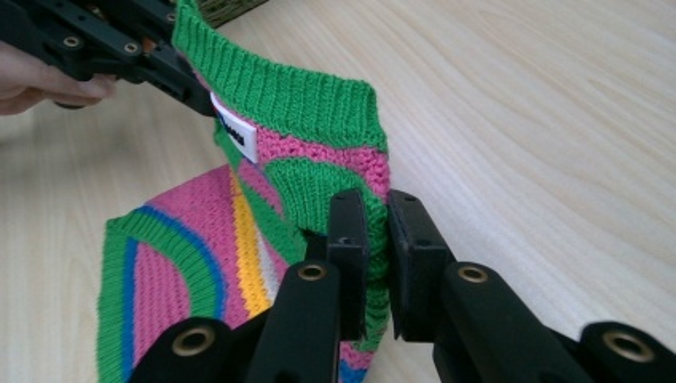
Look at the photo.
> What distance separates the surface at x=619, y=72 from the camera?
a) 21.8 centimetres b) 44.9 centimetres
a)
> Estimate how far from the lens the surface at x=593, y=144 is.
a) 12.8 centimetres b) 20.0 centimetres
b)
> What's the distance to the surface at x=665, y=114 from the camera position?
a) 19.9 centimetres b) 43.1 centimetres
a)
